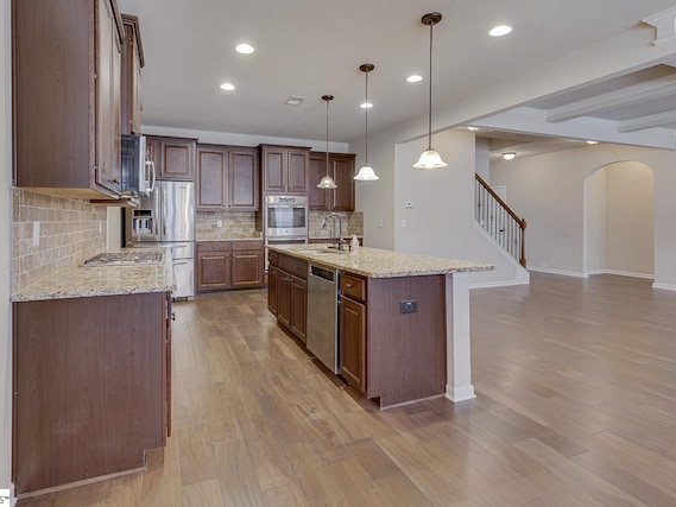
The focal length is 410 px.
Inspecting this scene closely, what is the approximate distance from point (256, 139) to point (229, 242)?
1975 millimetres

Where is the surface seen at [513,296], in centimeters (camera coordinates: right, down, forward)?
(272, 66, 634)

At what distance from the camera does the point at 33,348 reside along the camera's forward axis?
1715mm

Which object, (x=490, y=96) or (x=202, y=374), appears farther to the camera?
(x=490, y=96)

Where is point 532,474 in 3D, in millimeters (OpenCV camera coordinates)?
(886, 1005, 1867)

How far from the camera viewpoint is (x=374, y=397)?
8.44 feet

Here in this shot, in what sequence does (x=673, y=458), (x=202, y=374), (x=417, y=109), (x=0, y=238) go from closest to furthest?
(x=0, y=238) < (x=673, y=458) < (x=202, y=374) < (x=417, y=109)

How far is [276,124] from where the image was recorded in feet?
20.8

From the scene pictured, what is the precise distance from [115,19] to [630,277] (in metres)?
10.0

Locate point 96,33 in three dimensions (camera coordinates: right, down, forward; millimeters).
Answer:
(-1074, -979, 1814)

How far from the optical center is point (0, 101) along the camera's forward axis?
1548 millimetres

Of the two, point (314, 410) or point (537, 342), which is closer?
point (314, 410)

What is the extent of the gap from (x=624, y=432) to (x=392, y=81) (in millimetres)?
3706

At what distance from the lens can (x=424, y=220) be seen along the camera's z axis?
21.8 ft

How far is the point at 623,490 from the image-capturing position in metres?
1.75

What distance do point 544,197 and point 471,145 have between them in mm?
3370

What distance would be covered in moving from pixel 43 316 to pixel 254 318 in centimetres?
322

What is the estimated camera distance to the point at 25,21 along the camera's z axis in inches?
65.3

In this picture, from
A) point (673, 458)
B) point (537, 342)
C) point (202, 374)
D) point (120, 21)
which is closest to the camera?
point (673, 458)

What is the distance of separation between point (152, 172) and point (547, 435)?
3.26m

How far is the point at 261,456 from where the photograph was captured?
6.63 ft

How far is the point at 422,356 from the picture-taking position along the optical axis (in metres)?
2.65

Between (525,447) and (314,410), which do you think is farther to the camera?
(314,410)
